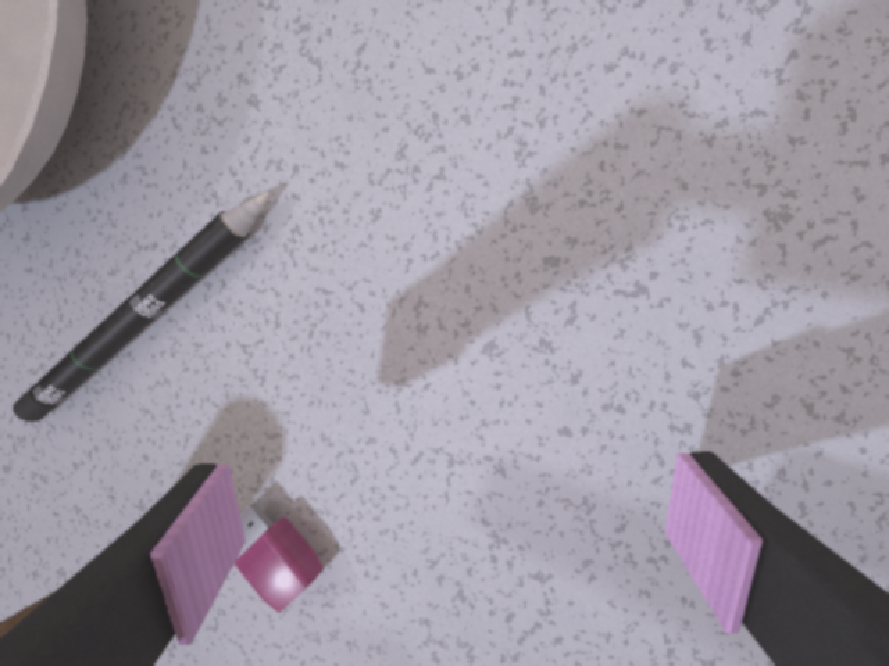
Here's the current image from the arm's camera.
the plug at 275,558 left or right of hand	left
the pen at 140,308 alignment move from the gripper axis (cm; positive means right and down)	[-9, -3]
end effector advance needed to reach the pen at 140,308 (cm)	5
